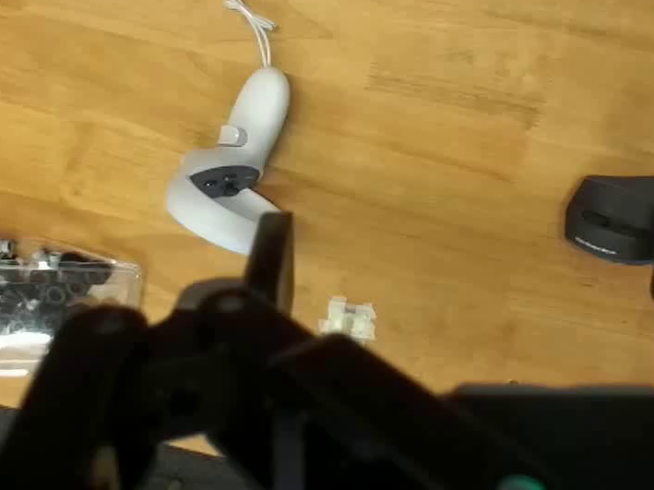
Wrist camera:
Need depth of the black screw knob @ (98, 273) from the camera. 0.583 m from the camera.
